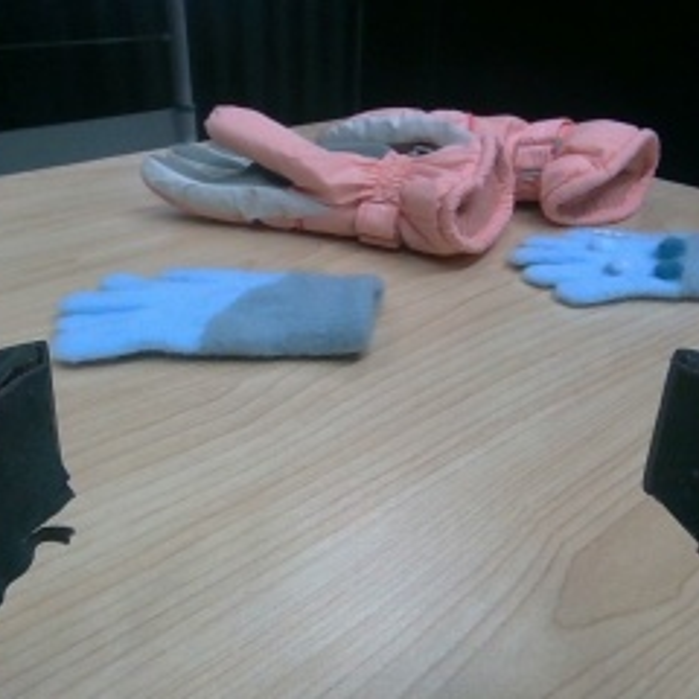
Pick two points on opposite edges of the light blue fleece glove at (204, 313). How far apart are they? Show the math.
Real size ~ 13.7 cm
Opposite edges: (58, 317), (376, 309)
Size in the image = sqrt((376 - 58)**2 + (317 - 309)**2) = 318 px
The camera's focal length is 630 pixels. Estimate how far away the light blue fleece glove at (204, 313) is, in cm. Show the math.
Depth = focal length * real size / size in the image = 630 * 13.7 / 318 = 27.1 cm
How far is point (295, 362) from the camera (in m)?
0.247
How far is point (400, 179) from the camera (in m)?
0.328
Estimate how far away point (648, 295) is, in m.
0.289
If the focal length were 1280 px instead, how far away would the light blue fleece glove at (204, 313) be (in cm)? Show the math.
Depth = focal length * real size / size in the image = 1280 * 13.7 / 318 = 55.1 cm
